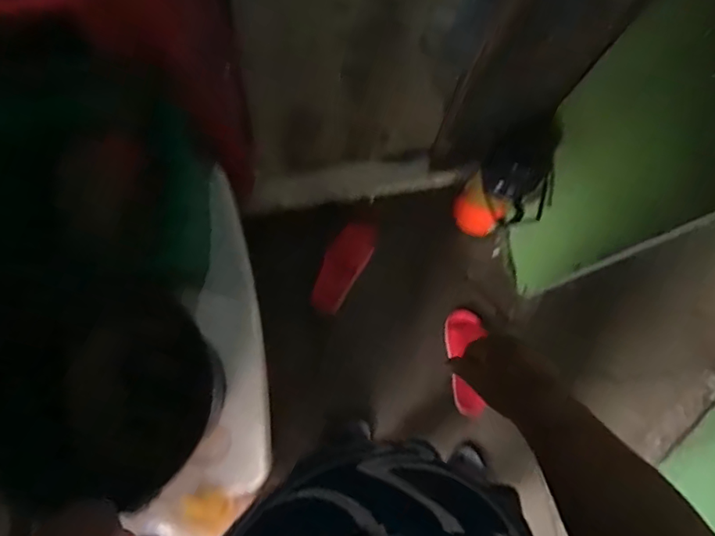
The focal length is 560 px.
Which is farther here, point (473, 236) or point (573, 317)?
point (573, 317)

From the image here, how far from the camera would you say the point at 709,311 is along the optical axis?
57.66 inches

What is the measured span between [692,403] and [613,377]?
0.605ft

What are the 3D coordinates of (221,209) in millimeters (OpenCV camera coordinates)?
(-245, -105, 998)

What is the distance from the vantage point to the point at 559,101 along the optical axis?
3.499ft

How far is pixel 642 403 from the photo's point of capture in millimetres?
1430

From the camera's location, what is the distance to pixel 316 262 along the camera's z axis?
4.857 feet

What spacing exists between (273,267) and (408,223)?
14.81 inches

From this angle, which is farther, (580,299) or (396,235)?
(580,299)

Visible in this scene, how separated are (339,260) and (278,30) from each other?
65.9 centimetres

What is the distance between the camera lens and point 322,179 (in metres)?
1.474

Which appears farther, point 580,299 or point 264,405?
point 580,299

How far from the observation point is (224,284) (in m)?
1.031

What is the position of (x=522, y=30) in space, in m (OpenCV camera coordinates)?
(0.294, -0.424, 1.005)

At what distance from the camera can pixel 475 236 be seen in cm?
142.9

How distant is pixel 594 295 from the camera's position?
5.257ft

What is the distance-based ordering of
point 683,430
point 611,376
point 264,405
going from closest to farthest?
point 264,405 < point 683,430 < point 611,376

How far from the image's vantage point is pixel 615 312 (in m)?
1.563

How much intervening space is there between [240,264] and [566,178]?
680 mm

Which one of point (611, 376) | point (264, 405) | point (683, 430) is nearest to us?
point (264, 405)

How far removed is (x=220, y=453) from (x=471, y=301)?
28.89 inches

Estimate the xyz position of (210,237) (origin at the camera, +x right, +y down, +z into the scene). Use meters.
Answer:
(-0.267, -0.055, 1.007)

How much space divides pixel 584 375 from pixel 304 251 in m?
0.828
